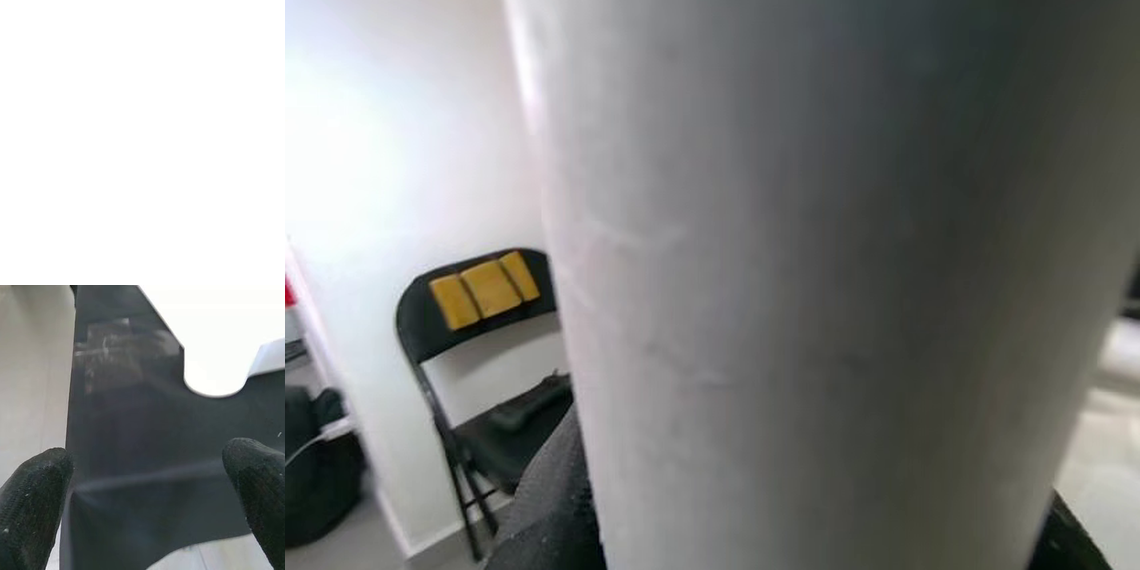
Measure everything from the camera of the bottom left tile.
Comparing how far point (184,378) and point (24,489) are from the camera, the farther is point (184,378).
The mat seen at (136,462) appears at a camera distance of 23.3 centimetres.
The distance between the lens and point (257,449) is 8.5 centimetres.
A string stretched from the mat seen at (136,462) to point (257,449) would measure 15.7 centimetres.
